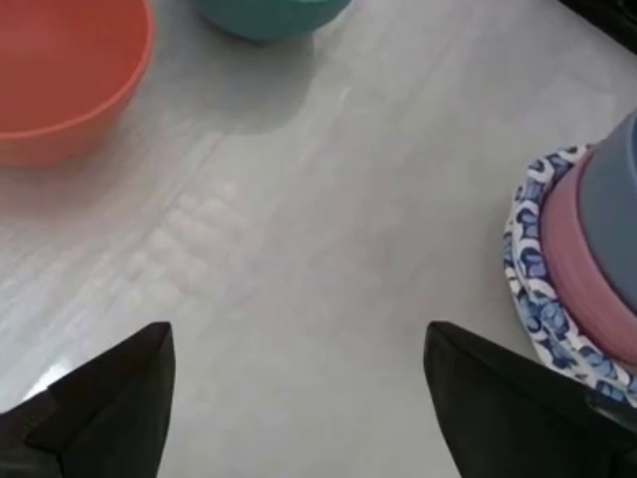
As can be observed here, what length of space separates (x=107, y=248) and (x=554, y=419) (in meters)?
0.279

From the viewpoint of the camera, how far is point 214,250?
0.327 m

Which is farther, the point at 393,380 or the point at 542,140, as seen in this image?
the point at 542,140

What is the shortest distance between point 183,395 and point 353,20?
34.3 centimetres

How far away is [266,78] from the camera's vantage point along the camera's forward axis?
1.322 ft

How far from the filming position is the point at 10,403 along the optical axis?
0.816ft

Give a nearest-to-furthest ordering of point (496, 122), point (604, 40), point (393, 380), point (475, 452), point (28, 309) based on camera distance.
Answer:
point (475, 452), point (28, 309), point (393, 380), point (496, 122), point (604, 40)

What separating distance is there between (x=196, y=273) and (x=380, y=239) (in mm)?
133

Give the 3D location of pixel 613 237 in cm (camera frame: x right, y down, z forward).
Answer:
(14.7, 0.0, 28.7)

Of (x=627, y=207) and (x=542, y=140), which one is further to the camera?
(x=542, y=140)

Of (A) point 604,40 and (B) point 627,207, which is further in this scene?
(A) point 604,40

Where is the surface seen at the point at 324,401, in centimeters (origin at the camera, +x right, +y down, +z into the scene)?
(0.2, 9.6, 31.2)

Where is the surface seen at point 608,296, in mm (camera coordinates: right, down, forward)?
(147, 30, 291)

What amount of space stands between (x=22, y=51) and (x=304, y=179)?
0.662 ft

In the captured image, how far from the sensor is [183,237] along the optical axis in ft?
1.061

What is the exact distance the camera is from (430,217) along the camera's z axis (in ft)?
1.324

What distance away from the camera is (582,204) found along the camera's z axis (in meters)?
0.306

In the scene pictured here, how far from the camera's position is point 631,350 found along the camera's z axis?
0.298 metres

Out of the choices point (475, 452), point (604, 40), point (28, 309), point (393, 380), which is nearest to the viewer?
point (475, 452)

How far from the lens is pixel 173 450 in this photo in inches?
10.53

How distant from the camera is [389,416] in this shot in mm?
324

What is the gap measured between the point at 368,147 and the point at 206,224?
0.146 metres

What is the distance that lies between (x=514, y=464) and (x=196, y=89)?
0.347 metres
